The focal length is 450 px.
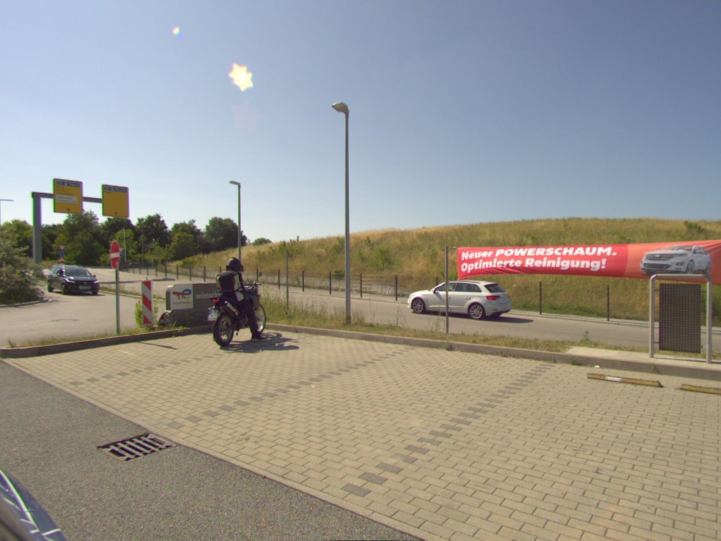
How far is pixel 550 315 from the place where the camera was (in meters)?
19.7

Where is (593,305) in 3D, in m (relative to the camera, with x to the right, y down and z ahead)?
(11.37, 1.65, 21.61)

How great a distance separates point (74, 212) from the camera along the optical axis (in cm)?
4226

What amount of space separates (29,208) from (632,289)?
46.6 m

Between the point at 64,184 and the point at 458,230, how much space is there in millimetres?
37301

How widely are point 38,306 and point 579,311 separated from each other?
24.7m

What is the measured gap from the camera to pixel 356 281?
3570 cm

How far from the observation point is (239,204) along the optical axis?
18.2 metres

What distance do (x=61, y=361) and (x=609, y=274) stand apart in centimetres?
943

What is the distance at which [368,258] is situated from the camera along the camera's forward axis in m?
41.3

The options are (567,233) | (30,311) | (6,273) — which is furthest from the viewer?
(567,233)

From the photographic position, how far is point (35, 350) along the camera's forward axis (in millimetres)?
7999

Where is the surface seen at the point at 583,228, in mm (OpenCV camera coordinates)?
(19846, -3620, 39371)

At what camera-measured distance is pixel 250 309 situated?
30.2 feet

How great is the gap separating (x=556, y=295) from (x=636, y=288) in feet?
13.7

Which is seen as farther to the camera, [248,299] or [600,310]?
[600,310]

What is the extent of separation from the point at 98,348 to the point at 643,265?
32.4 ft

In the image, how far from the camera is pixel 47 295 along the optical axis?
2641cm

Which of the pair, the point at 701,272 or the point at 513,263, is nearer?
the point at 701,272

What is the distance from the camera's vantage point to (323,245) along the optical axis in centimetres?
5024

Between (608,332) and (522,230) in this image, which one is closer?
(608,332)

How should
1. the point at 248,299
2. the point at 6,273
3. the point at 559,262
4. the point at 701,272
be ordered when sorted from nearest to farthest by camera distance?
1. the point at 701,272
2. the point at 559,262
3. the point at 248,299
4. the point at 6,273

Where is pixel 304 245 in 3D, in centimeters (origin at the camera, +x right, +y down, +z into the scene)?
(-630, -269, 5105)
